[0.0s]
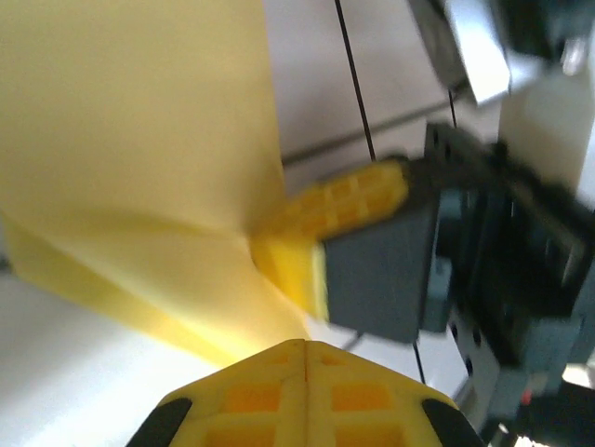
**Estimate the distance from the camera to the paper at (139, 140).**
approx. 121 mm

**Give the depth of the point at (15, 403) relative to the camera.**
approx. 101 mm

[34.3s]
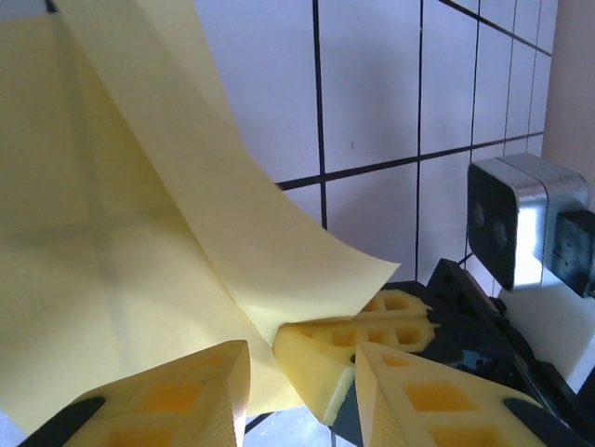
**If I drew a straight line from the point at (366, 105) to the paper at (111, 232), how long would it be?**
approx. 140 mm

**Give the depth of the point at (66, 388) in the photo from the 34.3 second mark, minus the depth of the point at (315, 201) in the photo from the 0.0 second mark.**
-39 mm

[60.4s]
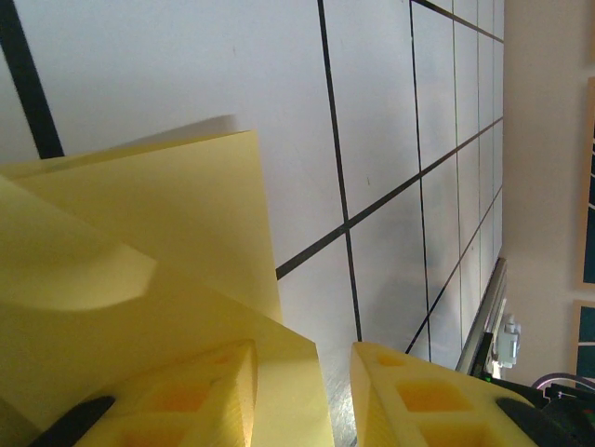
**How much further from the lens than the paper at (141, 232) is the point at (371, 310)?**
approx. 104 mm

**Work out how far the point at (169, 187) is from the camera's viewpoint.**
approx. 81 mm

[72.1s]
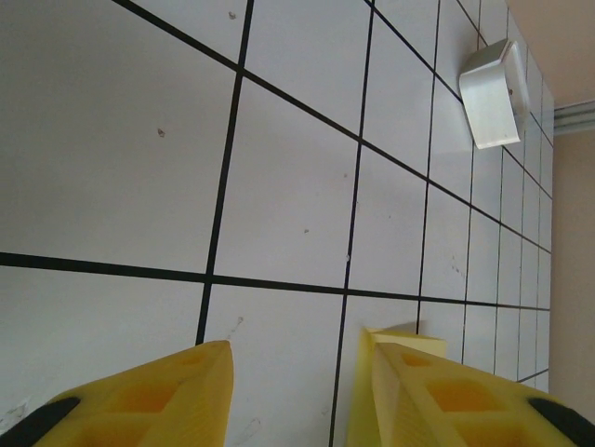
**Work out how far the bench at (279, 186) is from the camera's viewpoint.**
approx. 194 mm

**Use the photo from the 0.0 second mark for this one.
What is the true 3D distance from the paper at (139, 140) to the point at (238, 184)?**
approx. 40 mm

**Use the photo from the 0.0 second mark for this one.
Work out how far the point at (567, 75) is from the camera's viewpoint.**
approx. 96 mm

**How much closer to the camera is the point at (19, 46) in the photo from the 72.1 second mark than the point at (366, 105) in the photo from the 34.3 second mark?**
75 mm

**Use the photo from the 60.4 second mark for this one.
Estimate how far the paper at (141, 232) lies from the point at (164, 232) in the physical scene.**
approx. 6 mm

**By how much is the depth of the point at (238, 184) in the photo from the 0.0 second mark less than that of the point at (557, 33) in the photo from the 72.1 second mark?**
388 mm

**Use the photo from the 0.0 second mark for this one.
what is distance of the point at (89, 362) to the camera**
approx. 112 mm

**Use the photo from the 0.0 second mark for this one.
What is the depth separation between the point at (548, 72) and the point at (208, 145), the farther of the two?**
approx. 43 mm

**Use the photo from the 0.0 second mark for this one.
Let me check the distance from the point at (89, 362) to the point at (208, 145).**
approx. 82 mm

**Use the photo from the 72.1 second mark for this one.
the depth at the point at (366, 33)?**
approx. 253 mm

